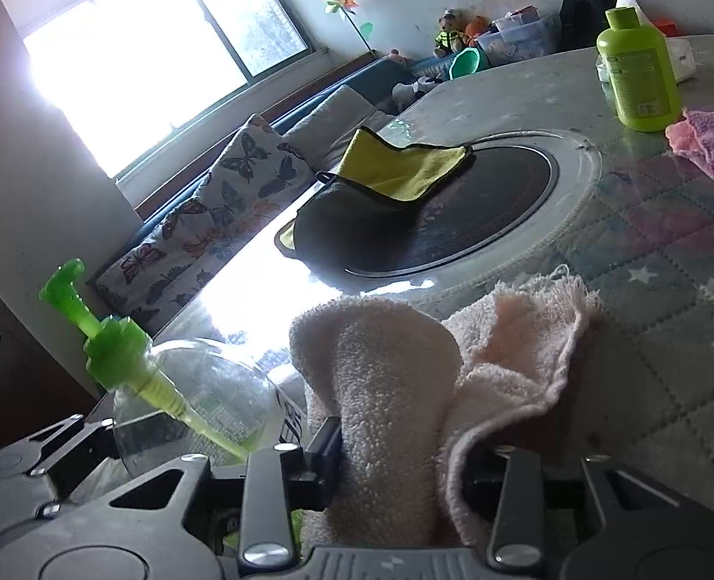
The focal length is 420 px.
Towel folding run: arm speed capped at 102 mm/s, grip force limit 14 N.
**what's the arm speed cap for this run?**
102 mm/s

**camera to the bunched towel seen at column 381, row 389 distance pls
Measure in millimetres. A rough figure will do. Reply in plain English.**
Its depth is about 123 millimeters.

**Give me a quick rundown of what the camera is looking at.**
A gripper is at a table with a quilted-pattern cover, with a pale pinkish towel bunched up between its jaws. Also on the table are a clear bottle with a green pump, a yellow and dark grey cloth on a dark round panel, a lime green bottle and a bit of pink cloth. Behind it there's a sofa with butterfly-print cushions under a bright window, plus some toys and a plastic bin.

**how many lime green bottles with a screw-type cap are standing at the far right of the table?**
just one

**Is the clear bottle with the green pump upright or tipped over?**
It looks tipped over on its side, with the pump pointing to the upper left.

